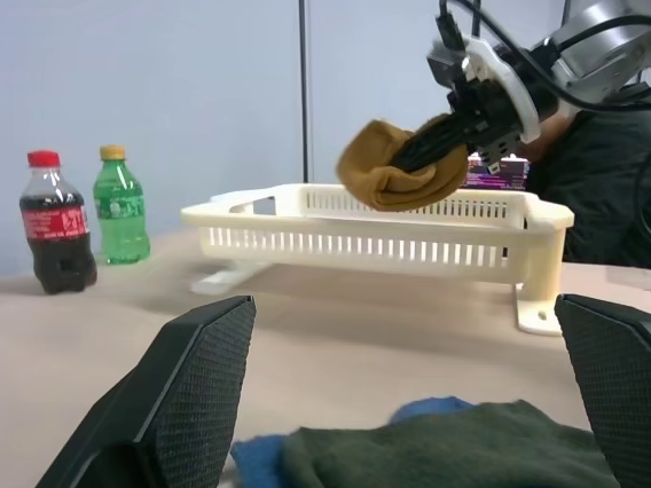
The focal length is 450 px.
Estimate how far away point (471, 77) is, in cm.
32.8
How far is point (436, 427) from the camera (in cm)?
24.3
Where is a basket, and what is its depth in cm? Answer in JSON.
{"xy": [376, 234], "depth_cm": 37.7}
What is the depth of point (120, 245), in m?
0.568
